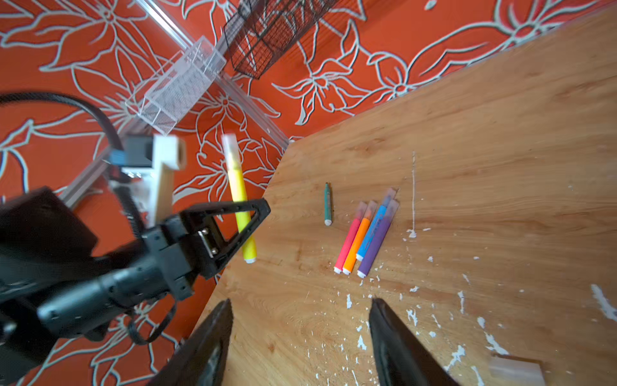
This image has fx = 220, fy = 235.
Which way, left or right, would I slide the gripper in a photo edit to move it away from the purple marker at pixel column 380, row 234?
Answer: left
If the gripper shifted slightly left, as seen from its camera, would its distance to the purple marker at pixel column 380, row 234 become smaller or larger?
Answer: larger
